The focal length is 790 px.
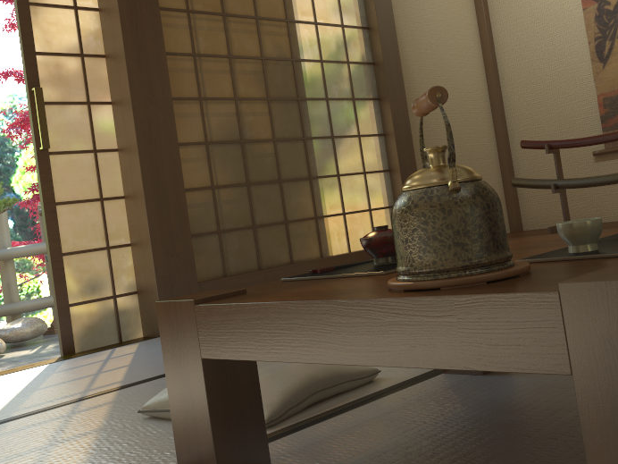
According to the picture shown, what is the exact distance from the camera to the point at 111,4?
400cm

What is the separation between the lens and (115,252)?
13.3ft

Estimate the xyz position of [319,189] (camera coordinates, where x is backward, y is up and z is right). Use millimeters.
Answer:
(-4972, 270, 64)

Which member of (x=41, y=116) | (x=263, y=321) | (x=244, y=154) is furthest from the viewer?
(x=244, y=154)

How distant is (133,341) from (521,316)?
3.22m

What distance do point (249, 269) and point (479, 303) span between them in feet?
11.6

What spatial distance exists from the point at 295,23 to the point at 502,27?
2150 millimetres

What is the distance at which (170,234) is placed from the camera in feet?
13.3

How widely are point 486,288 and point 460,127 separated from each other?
514cm

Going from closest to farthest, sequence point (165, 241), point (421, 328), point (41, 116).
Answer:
point (421, 328) → point (41, 116) → point (165, 241)

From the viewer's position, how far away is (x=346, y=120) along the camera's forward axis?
5.20 meters

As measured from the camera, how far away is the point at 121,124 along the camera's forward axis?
4.06 meters

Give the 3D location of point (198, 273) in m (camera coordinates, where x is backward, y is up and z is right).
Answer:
(-4.28, -0.22, -0.60)

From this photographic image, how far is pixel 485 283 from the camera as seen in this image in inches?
44.6

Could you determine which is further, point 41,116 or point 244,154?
point 244,154

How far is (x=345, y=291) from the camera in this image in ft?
4.31

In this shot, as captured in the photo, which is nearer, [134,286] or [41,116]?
[41,116]

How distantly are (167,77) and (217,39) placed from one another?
1.72 feet

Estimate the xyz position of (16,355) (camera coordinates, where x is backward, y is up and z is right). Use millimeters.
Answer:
(-4978, -769, -1830)

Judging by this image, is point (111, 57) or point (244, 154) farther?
point (244, 154)

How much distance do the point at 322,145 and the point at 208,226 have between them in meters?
1.07

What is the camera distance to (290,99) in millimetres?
4860

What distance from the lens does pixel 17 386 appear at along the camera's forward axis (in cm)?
302
